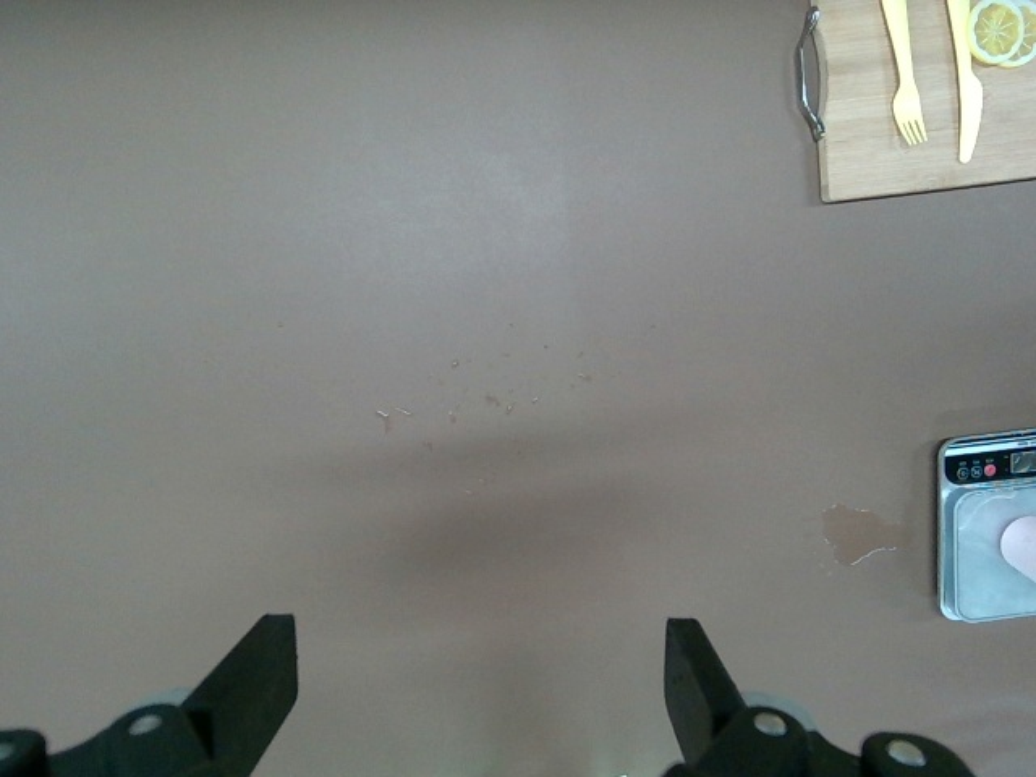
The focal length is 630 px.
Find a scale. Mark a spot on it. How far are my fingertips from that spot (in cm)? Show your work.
Where the fingertips would meet: at (483, 632), depth ≈ 16.4 cm
Scale: at (988, 525), depth ≈ 64.5 cm
Forward = object depth − fingertip depth = 64.5 − 16.4 = 48.1 cm
Right of the fingertips ≈ 49.3 cm
Down from the fingertips ≈ 7.2 cm
Distance = √(forward² + right² + down²) = √(48.1² + 49.3² + 7.2²) = 69.3 cm
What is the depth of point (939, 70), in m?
0.592
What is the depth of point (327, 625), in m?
0.660
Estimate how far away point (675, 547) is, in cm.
66.5
